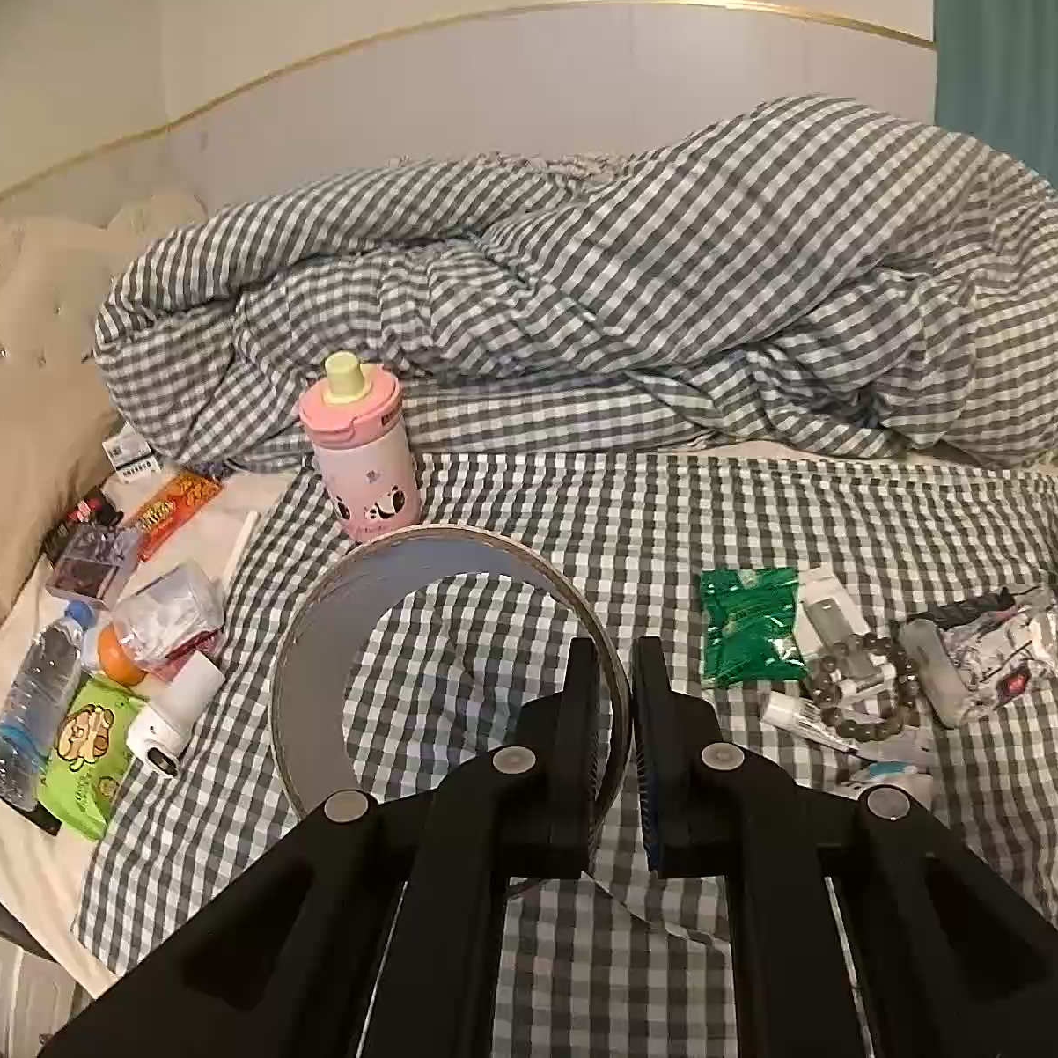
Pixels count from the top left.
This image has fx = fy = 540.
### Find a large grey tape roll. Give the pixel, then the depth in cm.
[446, 670], 34.2 centimeters

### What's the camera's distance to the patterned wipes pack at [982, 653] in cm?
Around 28.0 centimeters.

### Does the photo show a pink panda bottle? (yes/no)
Yes.

